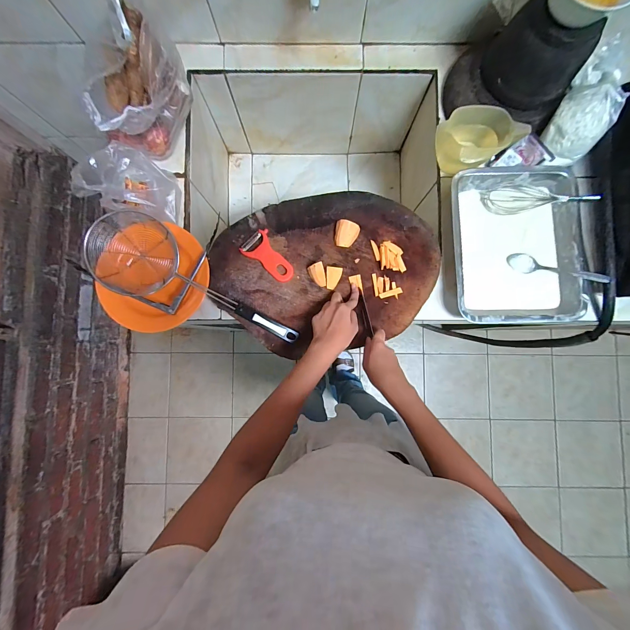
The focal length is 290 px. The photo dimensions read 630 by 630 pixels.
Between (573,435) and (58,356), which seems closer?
(58,356)

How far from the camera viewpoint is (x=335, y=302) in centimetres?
51.9

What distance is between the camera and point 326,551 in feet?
0.622

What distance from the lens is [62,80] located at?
2.327 feet

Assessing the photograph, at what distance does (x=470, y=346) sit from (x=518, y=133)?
38.85 inches

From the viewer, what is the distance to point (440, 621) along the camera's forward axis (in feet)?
0.506

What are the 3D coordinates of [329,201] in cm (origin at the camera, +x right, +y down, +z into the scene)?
(2.9, -22.7, 57.4)

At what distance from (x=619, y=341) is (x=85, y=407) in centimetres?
221.1

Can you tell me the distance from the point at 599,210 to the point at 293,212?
57.9 centimetres

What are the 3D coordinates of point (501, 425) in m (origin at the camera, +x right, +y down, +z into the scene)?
(0.838, 0.497, 1.288)

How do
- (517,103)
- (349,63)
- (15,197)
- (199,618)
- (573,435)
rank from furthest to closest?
(573,435) > (15,197) > (349,63) > (517,103) > (199,618)

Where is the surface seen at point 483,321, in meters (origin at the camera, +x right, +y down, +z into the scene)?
(0.312, 0.012, 0.533)

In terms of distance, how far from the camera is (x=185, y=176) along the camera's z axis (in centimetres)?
60.6

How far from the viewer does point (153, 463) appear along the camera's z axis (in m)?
1.257

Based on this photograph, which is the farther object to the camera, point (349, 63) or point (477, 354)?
point (477, 354)

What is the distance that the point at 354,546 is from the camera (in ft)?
0.628

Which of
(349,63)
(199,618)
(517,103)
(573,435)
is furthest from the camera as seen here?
(573,435)

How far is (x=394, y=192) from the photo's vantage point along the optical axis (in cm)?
86.9

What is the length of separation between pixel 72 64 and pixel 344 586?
1.069 metres

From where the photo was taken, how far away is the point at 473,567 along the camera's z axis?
17.6 centimetres

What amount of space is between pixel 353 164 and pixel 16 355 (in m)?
1.142

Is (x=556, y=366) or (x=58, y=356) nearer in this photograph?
(x=58, y=356)

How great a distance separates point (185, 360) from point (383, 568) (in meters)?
1.307
